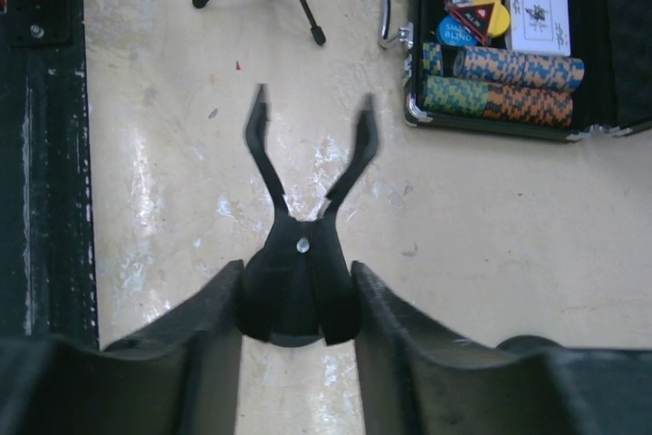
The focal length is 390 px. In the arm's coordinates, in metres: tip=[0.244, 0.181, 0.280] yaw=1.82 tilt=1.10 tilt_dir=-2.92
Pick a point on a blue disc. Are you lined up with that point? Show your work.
Blue disc: at (455, 35)
Spot straight below the gripper: (298, 292)
Offset right in the picture ≈ 0.197 m
Offset up in the picture ≈ 0.330 m
Picture right, in the arm's axes = (cos(yaw), sin(yaw)) = (cos(1.82), sin(1.82)) = (-0.247, 0.969)
Picture up, in the arm's axes = (-sin(yaw), cos(yaw)) = (-0.969, -0.247)
Move = offset right × picture right + offset up × picture up = 0.197 × (-0.247, 0.969) + 0.330 × (-0.969, -0.247) = (-0.368, 0.109) m
Target = tip + move = (0.244, 0.181) + (-0.368, 0.109) = (-0.124, 0.290) m
Distance to move = √((-0.368)² + 0.109²) = 0.384 m
Lined up (within 0.02 m)? 0.384 ≥ 0.02, so no
